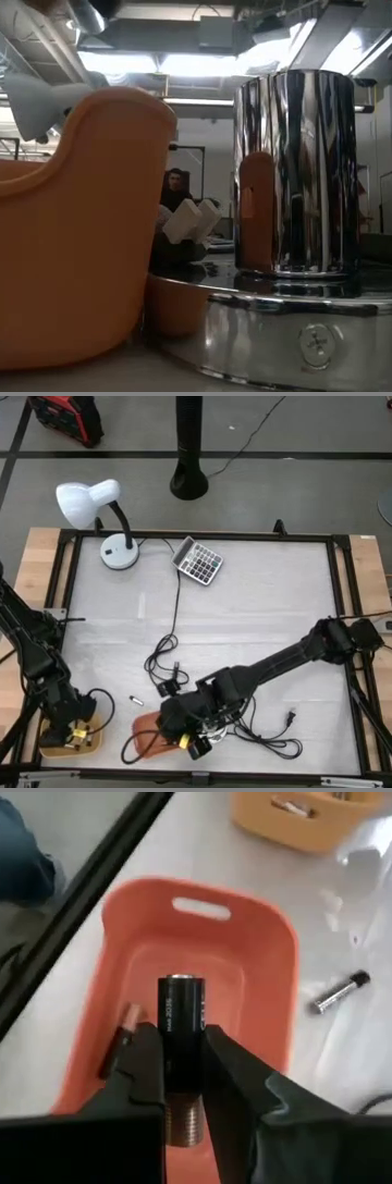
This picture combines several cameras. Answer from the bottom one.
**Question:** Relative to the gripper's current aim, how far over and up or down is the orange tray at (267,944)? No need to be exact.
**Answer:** 5 cm to the right and 1 cm up to line up with the orange tray at (267,944).

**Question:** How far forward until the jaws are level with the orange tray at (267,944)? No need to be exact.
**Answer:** Looks like 10 cm.

